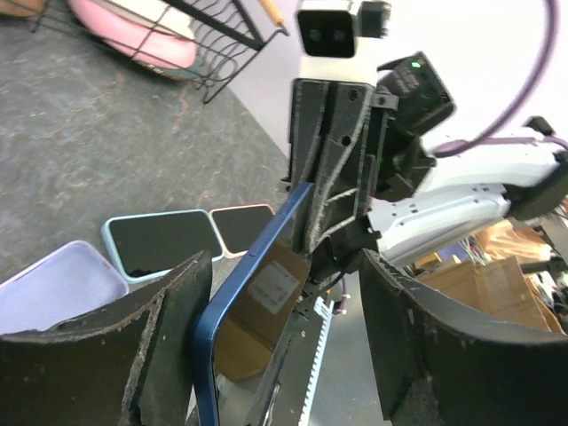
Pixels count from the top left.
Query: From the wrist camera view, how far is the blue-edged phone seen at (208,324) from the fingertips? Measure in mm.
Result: Around 47 mm, I'd say.
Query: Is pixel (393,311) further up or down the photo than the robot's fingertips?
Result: Pixel (393,311) is further down in the photo.
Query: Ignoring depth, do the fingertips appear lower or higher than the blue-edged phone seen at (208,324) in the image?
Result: In the image, the fingertips appear higher than the blue-edged phone seen at (208,324).
